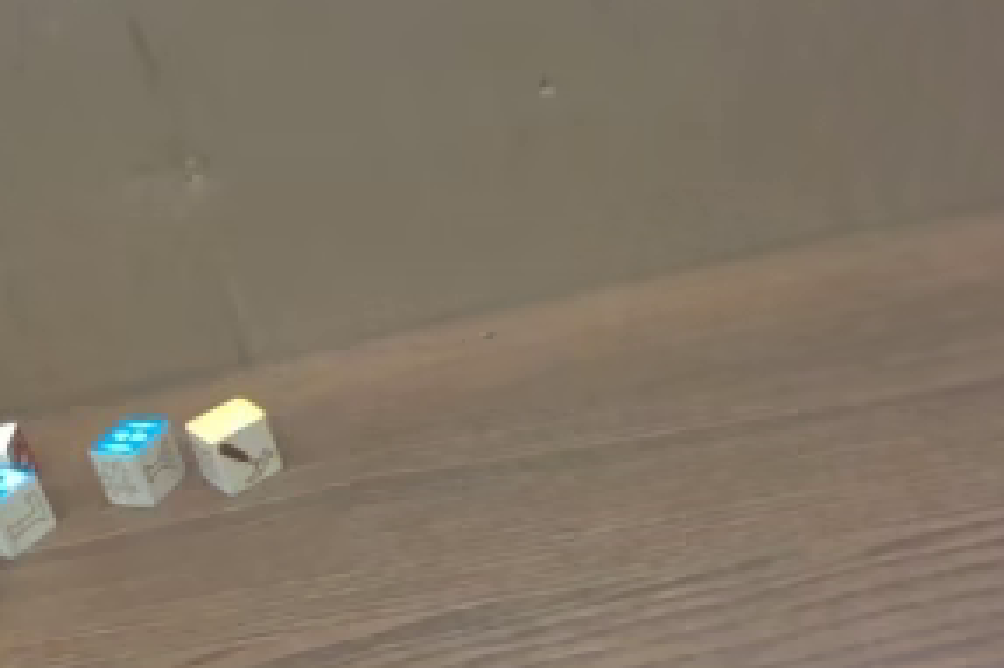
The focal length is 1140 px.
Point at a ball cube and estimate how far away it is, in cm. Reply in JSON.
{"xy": [134, 452], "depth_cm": 52.7}
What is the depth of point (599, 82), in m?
0.571
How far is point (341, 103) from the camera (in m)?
0.590
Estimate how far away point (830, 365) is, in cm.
48.2
